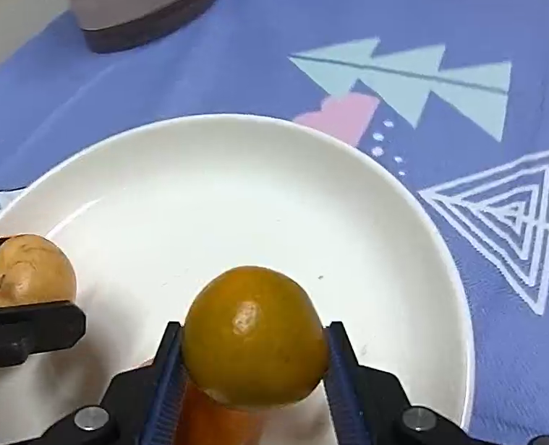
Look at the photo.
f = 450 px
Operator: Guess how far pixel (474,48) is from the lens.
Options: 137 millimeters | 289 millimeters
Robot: 289 millimeters
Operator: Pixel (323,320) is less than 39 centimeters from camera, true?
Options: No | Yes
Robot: Yes
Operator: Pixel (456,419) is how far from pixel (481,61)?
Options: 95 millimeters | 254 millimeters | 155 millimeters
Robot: 254 millimeters
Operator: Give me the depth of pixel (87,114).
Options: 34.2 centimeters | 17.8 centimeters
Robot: 34.2 centimeters
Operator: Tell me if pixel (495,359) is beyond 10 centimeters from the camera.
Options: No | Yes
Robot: Yes
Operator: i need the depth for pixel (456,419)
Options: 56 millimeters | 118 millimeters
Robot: 118 millimeters
